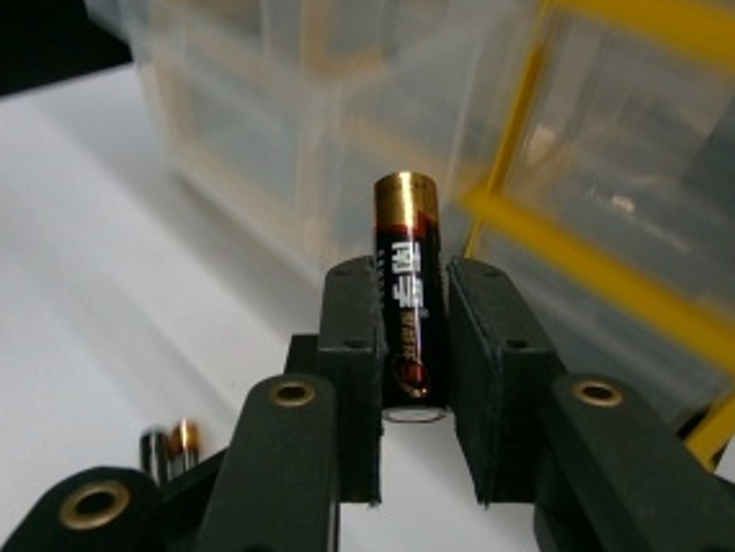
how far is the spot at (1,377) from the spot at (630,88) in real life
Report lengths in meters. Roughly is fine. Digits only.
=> 0.32
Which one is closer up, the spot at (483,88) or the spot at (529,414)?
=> spot at (529,414)
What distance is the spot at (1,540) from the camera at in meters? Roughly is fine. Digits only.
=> 0.24
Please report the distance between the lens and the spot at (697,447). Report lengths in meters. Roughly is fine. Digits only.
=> 0.22
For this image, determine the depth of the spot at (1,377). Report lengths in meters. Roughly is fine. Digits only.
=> 0.29
